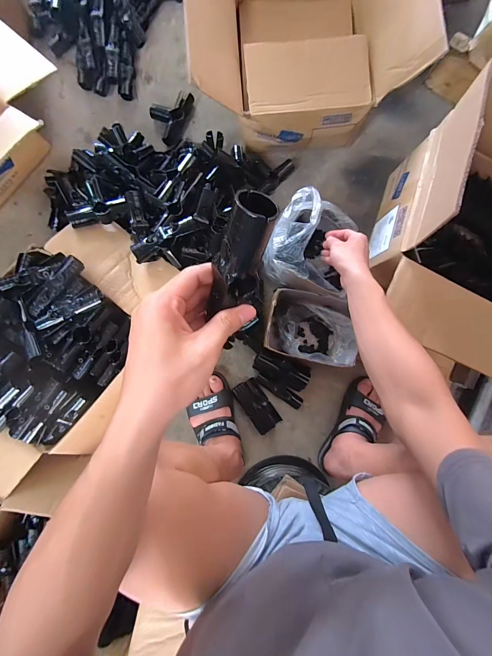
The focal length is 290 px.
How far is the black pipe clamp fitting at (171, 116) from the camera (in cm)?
72.4
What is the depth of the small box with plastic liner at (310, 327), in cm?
68.3
